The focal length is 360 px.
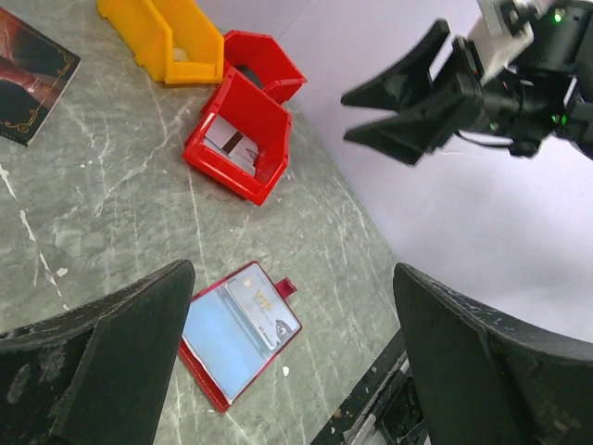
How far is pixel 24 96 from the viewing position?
351 millimetres

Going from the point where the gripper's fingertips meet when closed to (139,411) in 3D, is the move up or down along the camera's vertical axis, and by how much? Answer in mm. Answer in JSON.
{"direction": "down", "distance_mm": 33}

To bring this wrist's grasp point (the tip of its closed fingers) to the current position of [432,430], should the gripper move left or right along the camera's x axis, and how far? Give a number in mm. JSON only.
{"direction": "right", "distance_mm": 39}

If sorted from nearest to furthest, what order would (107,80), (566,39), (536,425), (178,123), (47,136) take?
(536,425)
(566,39)
(47,136)
(107,80)
(178,123)

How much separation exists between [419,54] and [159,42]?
13.31 inches

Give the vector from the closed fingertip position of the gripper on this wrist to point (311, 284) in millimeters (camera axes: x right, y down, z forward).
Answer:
(22, 65, 367)

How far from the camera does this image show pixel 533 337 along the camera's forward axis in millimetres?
74

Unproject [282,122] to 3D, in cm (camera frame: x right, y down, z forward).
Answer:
(-2.1, -16.3, 57.8)

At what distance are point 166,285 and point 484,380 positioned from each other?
94 millimetres

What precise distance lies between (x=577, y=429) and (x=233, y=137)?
550 millimetres

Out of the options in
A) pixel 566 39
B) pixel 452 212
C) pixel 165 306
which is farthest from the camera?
pixel 452 212

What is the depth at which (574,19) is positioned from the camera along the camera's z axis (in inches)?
12.57

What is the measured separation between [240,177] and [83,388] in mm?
405

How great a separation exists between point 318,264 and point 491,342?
0.480 m

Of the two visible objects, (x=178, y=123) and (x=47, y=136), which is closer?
(x=47, y=136)

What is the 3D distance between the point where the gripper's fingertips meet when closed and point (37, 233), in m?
0.268

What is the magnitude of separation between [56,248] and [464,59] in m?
0.388

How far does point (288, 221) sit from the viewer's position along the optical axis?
22.03 inches

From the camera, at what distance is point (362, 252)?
0.666 metres

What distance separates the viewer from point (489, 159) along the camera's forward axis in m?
0.661

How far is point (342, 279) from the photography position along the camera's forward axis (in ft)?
1.882

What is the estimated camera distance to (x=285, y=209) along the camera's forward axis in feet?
1.873

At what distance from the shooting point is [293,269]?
0.504 meters

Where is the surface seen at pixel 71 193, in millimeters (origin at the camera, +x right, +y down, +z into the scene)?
(-213, -30, 343)

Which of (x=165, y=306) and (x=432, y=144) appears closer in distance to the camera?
(x=165, y=306)

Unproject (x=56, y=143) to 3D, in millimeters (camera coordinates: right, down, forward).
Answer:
(-240, -82, 360)
